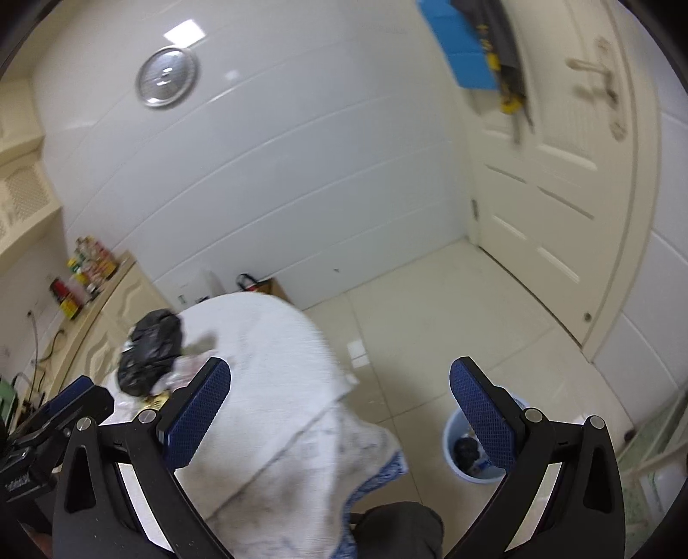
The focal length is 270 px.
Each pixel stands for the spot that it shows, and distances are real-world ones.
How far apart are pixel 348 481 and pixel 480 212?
127.1 centimetres

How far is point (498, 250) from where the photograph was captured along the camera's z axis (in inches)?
43.56

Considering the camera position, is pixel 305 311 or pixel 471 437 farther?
pixel 305 311

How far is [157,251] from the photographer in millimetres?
1064

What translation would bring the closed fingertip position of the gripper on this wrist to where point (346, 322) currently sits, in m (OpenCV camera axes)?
(0.045, 0.155, 1.116)

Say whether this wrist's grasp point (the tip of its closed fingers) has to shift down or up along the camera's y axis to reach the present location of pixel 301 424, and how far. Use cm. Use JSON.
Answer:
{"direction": "down", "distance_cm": 10.2}

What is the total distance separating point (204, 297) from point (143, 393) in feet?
3.23

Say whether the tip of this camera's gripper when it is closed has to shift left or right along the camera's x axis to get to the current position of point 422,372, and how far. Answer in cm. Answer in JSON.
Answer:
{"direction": "right", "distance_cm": 31.9}

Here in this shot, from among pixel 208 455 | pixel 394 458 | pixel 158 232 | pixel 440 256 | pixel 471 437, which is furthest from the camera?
pixel 440 256

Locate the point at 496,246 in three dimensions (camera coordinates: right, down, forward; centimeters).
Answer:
(77.1, -17.2, 111.5)

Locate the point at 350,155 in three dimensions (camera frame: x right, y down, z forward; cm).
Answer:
(5.5, -53.1, 102.5)

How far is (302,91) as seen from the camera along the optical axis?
83.5cm

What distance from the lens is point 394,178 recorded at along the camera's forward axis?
3.658 feet

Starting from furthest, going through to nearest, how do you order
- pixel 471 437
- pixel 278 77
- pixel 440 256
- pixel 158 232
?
pixel 440 256 → pixel 158 232 → pixel 278 77 → pixel 471 437

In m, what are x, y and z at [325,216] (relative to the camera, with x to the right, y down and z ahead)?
(-0.050, -0.291, 1.164)

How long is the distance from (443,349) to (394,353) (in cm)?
20.0

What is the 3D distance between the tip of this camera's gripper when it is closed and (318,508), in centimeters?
15.8

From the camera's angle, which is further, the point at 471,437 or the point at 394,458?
the point at 471,437

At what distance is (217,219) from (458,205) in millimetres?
1181

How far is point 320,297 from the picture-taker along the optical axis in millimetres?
1409

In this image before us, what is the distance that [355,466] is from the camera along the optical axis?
0.702 feet

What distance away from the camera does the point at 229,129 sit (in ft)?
2.83

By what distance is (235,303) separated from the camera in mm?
439

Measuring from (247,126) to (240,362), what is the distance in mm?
930

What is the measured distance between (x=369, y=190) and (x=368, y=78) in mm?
509

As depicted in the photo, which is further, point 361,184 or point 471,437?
point 361,184

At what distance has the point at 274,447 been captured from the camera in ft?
0.71
